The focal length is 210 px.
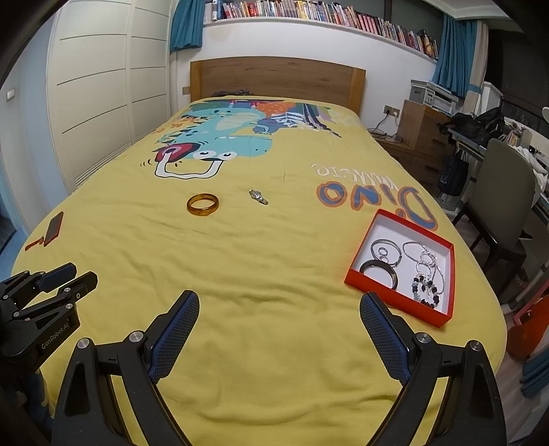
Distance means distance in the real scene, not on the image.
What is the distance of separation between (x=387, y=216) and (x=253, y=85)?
1.723 meters

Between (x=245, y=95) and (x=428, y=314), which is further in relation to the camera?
(x=245, y=95)

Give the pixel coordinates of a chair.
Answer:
(504, 196)

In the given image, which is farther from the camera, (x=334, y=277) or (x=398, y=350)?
(x=334, y=277)

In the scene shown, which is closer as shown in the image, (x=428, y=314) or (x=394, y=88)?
(x=428, y=314)

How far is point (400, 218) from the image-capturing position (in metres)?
0.417

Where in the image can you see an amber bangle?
[202, 205]

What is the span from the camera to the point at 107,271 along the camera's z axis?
0.307 meters

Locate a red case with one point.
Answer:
(54, 228)

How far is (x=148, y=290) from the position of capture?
0.296 metres

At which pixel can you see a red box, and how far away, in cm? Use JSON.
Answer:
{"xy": [401, 267], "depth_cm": 35.9}

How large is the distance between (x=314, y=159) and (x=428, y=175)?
1.513m

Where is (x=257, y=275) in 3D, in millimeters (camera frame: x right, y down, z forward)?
(-35, 65, 330)

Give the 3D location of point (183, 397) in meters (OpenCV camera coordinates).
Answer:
(-0.117, 0.199, 0.181)

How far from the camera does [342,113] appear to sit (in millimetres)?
1318

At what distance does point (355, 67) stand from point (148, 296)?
80.82 inches

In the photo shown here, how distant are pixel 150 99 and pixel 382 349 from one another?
2.073m

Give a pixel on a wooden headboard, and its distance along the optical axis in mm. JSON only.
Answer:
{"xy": [278, 81], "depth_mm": 1474}

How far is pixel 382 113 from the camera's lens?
160.5cm

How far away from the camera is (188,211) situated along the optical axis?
441 millimetres

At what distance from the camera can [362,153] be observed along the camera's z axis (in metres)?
0.846

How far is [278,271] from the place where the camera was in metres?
0.339
